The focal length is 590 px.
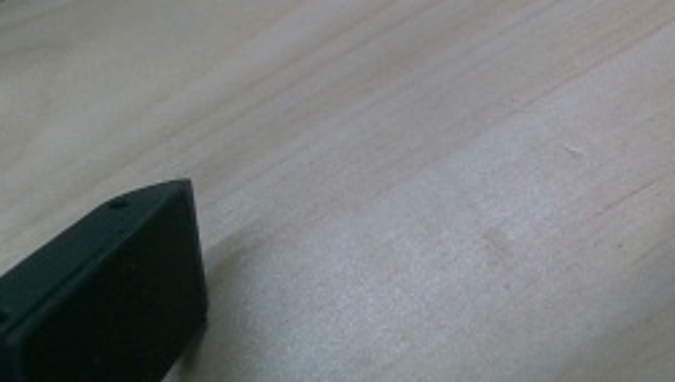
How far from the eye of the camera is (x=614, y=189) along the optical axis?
0.100m

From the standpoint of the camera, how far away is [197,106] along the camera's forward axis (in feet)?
0.399

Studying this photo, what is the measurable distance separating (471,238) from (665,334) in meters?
0.035

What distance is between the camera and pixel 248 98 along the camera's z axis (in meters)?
0.121

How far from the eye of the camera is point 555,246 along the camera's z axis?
97 millimetres

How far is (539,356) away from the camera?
0.090 m

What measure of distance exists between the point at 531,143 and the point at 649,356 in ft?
0.139

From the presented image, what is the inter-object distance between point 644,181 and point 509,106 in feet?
0.096

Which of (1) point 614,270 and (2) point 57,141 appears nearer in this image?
(1) point 614,270

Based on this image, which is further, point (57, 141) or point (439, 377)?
point (57, 141)

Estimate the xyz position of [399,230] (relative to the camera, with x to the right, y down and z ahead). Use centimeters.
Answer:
(1.1, 0.7, 10.3)

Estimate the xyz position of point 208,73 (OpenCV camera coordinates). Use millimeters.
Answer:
(-26, -24, 125)

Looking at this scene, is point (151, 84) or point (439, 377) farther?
point (151, 84)

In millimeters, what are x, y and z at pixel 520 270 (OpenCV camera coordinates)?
(31, 13, 96)

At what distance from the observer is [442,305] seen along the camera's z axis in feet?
0.314

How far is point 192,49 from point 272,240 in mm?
49

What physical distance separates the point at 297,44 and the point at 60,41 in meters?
0.051

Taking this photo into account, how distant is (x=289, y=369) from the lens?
3.74 inches

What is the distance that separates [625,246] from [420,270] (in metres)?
0.036

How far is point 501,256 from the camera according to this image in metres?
0.097

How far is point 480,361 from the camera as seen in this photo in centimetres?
9.1
